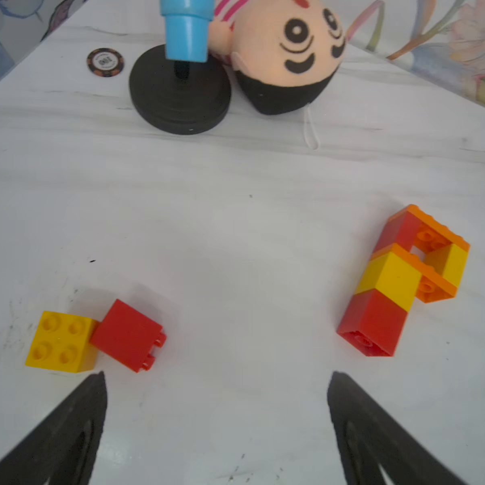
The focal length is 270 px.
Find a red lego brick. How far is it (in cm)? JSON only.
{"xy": [126, 336], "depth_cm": 18.5}
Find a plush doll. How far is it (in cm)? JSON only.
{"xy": [280, 41], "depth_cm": 24.0}
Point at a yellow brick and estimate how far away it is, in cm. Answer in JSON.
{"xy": [62, 349], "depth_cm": 17.1}
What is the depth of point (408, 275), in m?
0.232
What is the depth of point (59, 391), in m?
0.195
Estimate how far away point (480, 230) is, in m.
0.301
